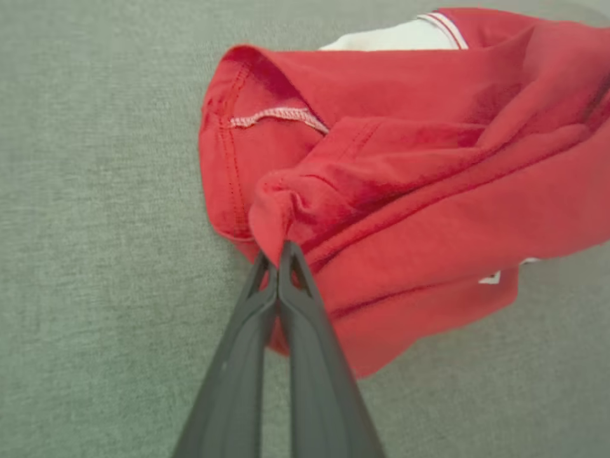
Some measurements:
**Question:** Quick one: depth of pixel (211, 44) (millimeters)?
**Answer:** Maybe 187 mm.

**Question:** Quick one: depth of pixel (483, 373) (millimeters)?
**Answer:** Maybe 154 mm.

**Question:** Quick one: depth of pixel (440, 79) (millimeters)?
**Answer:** Maybe 183 mm.

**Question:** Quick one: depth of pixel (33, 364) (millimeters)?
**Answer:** Maybe 100 mm.

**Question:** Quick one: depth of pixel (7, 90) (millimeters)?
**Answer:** Maybe 139 mm.

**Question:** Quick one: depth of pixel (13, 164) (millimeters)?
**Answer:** Maybe 124 mm.

